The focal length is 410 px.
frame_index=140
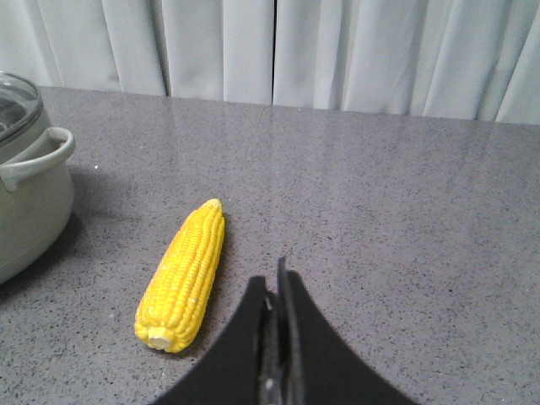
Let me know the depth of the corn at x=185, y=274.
34.2 cm
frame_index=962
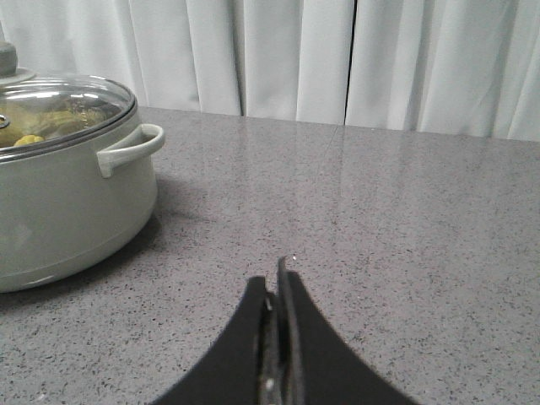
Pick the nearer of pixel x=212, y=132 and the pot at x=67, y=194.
the pot at x=67, y=194
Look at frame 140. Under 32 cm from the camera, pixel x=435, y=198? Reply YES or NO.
NO
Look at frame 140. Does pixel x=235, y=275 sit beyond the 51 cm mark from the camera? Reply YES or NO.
NO
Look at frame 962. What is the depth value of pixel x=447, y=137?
70.7 cm
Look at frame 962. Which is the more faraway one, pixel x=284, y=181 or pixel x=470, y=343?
pixel x=284, y=181
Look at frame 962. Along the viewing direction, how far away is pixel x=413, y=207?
50.8 cm
